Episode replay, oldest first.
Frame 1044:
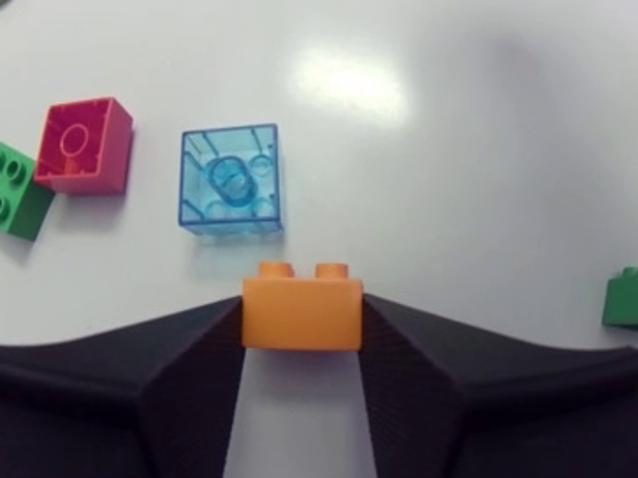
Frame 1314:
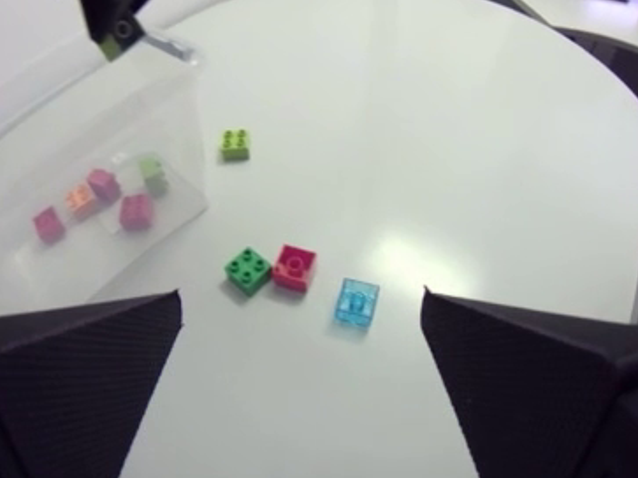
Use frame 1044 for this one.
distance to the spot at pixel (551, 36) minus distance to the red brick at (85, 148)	3.0 centimetres
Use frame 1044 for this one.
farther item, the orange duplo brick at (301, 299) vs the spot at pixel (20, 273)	the spot at pixel (20, 273)
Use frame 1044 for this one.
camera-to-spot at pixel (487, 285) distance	13.5 centimetres
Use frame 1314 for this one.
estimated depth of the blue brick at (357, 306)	33.1 centimetres
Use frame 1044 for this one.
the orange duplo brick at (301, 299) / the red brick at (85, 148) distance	9.5 centimetres
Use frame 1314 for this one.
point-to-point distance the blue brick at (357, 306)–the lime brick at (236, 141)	23.8 centimetres
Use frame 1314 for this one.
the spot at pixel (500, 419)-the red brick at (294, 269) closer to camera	the spot at pixel (500, 419)
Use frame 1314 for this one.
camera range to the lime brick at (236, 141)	44.1 centimetres
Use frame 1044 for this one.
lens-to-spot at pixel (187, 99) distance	14.8 centimetres
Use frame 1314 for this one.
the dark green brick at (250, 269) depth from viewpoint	35.1 centimetres
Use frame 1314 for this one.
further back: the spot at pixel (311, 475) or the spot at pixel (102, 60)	the spot at pixel (102, 60)
